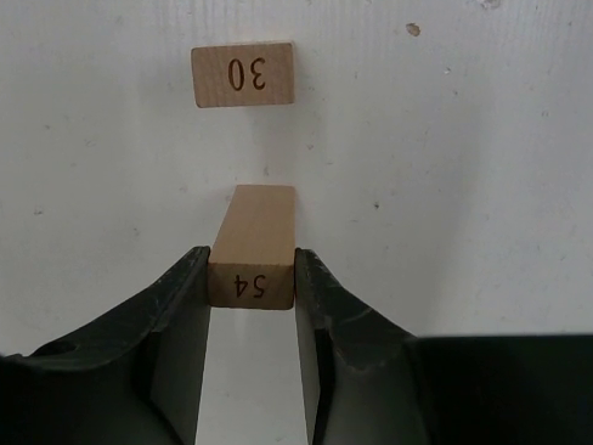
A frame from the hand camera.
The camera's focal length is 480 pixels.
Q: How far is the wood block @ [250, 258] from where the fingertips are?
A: 0.012 metres
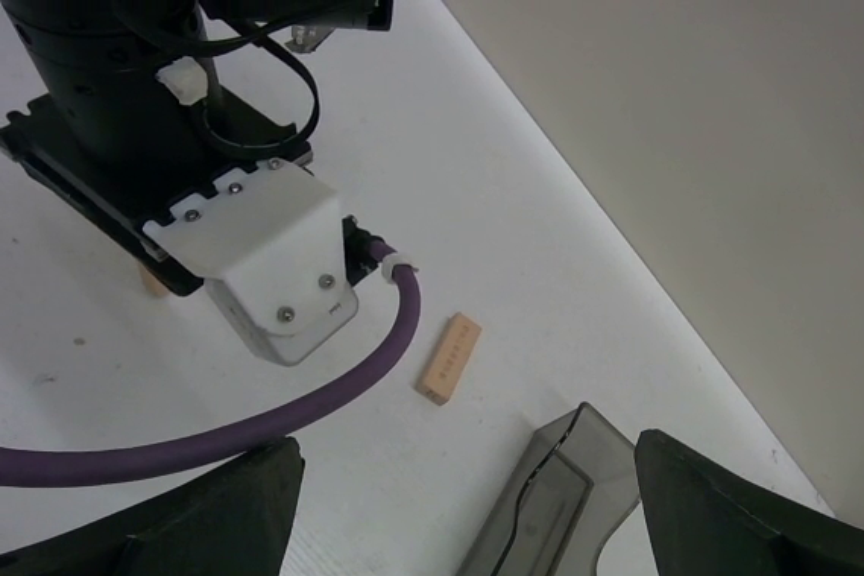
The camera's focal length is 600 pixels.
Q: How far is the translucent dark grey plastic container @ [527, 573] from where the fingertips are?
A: 0.326 metres
